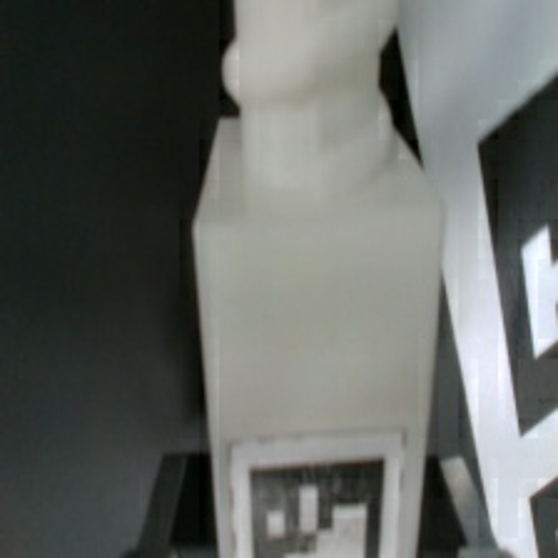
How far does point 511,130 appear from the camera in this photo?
0.082 meters

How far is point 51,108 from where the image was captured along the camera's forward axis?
73 millimetres

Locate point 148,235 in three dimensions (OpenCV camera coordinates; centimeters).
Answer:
(-2.7, -0.4, 8.0)

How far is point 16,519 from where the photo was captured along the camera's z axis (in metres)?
0.093

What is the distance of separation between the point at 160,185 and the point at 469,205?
0.065 m

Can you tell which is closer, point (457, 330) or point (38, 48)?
point (38, 48)

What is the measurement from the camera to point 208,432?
0.093 metres

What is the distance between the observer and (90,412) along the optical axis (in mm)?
89

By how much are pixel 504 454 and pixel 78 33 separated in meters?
0.111

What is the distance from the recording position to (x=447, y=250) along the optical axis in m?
0.087

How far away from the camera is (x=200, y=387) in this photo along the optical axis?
8.9 cm

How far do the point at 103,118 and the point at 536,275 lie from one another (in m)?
0.095

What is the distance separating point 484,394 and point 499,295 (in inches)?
0.61

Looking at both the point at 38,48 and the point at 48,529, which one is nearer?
the point at 38,48

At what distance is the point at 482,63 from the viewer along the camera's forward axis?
0.078 meters

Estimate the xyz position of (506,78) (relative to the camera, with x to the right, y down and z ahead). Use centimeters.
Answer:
(4.5, -2.2, 7.9)

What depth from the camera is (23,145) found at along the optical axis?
0.074 metres

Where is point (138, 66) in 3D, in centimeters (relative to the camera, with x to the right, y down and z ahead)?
(-2.7, -2.2, 7.2)

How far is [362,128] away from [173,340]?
0.052 m

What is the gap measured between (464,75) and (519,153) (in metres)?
0.017
